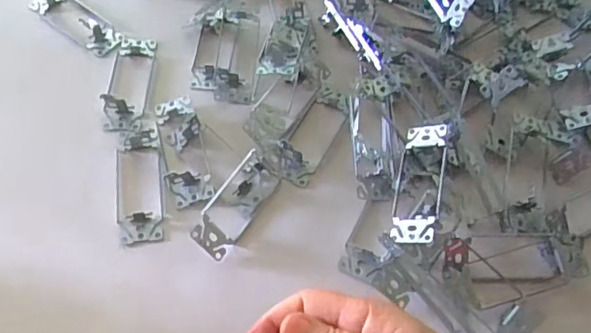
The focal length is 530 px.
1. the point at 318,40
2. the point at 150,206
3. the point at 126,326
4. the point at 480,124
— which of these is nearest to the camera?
the point at 126,326

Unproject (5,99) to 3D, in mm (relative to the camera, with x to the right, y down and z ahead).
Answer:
(-258, -60, 476)

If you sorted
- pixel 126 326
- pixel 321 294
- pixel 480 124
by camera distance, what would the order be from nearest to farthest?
pixel 321 294 < pixel 126 326 < pixel 480 124

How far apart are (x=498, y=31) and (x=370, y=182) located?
22.4 centimetres

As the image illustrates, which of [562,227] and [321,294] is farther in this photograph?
[562,227]

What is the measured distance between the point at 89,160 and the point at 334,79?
23.3 centimetres

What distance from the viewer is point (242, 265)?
0.412m

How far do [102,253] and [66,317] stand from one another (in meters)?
0.053

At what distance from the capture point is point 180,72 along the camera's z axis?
0.504 meters

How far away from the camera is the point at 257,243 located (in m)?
0.422

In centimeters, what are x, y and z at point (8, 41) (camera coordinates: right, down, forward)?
(-27.4, -11.9, 51.0)

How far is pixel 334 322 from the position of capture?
31.3cm

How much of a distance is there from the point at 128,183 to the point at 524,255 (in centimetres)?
32.2

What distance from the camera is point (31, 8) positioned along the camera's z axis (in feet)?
1.760

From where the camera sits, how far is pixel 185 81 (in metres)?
0.497

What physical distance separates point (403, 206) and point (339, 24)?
0.625 feet

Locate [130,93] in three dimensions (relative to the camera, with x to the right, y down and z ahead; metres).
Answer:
(-0.152, -0.067, 0.491)

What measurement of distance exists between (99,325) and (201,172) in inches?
5.49

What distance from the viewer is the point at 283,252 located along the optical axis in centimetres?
42.1

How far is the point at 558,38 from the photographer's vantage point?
0.521 m

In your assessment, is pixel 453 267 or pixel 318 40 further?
pixel 318 40

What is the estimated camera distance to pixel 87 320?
397 mm
